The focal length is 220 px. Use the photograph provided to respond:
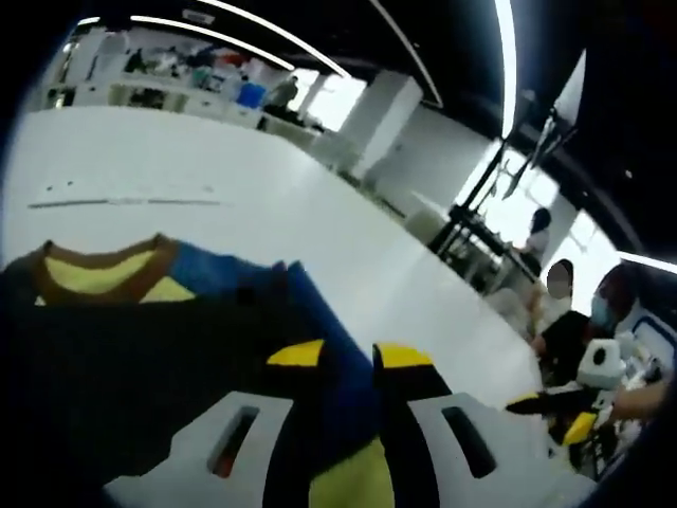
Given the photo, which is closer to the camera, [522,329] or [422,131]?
[522,329]

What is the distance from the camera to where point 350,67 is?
13.030ft

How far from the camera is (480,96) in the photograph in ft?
8.834

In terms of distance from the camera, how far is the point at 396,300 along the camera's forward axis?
270 mm

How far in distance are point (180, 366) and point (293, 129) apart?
8.257 feet

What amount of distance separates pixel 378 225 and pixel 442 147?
4.380 meters

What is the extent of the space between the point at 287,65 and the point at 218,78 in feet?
6.870

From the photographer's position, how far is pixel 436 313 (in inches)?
11.53

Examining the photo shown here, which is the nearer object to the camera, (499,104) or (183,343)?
(183,343)

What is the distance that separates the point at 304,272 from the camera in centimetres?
19.1

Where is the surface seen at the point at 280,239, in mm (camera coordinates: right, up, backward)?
(-76, 10, -249)

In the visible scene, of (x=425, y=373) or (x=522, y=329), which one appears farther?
(x=522, y=329)

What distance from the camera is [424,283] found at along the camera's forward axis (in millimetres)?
363

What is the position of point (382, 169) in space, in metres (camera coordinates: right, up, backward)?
(0.733, 1.660, -4.515)

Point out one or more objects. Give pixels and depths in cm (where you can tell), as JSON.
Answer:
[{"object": "thin pale strip", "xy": [116, 201]}, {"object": "dark navy garment", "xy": [127, 360]}, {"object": "brown collar", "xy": [101, 286]}, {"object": "stand", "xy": [476, 228], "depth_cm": 59.0}, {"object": "white table", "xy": [159, 159]}, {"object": "yellow sheet", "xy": [343, 483]}]

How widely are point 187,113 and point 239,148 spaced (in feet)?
5.380

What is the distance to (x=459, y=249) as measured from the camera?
208.2cm

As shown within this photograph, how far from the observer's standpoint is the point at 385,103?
3.453 m
